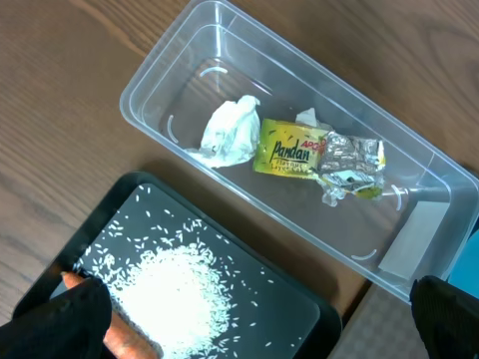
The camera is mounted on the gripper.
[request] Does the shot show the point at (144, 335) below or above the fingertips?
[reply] below
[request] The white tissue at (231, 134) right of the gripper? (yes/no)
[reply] no
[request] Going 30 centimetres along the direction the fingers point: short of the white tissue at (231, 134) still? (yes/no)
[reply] no
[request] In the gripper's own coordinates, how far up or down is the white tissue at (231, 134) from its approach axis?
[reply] down 3.0 centimetres
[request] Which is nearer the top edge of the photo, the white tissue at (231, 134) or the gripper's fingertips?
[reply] the white tissue at (231, 134)
